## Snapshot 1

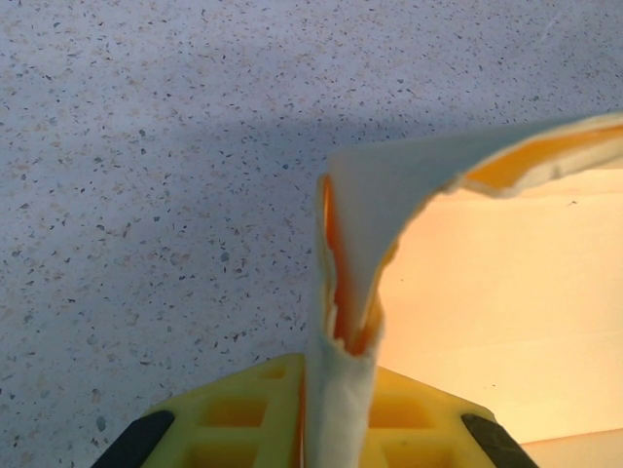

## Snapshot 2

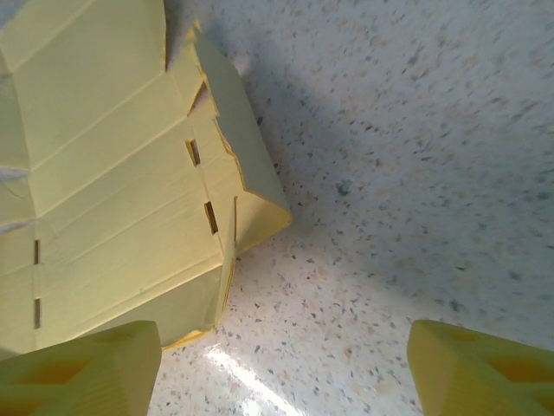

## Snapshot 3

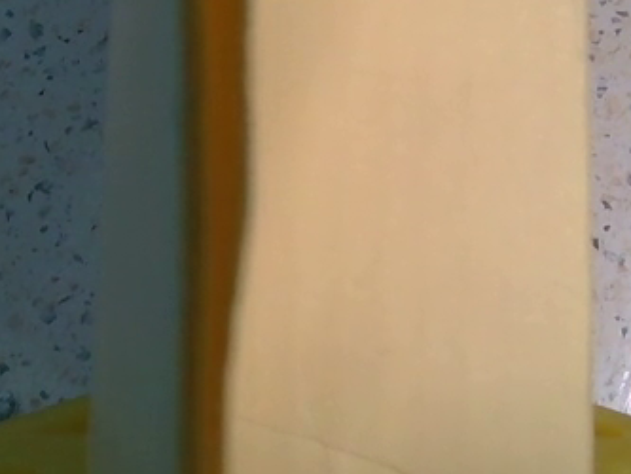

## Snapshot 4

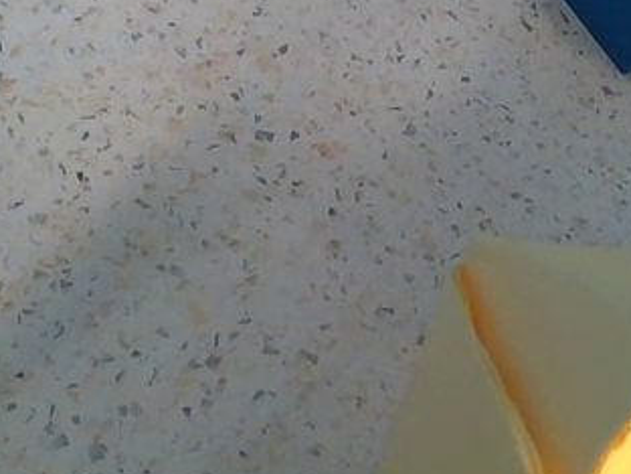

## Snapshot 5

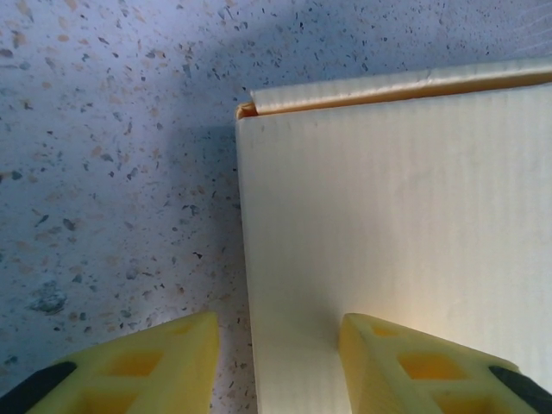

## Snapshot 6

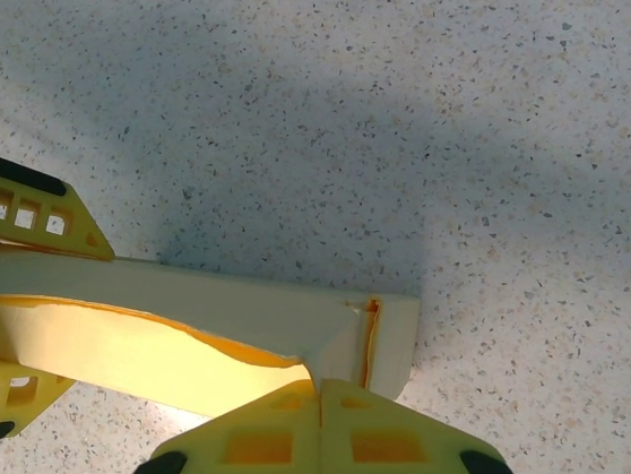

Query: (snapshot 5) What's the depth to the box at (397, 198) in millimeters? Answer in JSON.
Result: {"value_mm": 99}
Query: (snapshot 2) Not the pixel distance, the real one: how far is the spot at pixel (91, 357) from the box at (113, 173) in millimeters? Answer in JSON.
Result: {"value_mm": 184}
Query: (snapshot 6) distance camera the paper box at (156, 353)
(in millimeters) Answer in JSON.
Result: {"value_mm": 123}
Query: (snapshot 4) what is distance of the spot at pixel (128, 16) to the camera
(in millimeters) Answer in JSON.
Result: {"value_mm": 198}
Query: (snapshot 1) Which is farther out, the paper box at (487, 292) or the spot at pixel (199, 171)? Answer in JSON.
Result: {"value": "spot at pixel (199, 171)"}
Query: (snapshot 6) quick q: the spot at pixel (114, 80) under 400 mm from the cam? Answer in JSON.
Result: {"value": true}
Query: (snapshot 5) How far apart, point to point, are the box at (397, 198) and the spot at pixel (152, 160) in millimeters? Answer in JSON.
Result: {"value_mm": 76}
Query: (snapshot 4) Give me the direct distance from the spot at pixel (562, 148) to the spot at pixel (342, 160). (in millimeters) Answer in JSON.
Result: {"value_mm": 68}
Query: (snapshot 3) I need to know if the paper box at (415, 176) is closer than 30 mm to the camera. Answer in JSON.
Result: {"value": false}
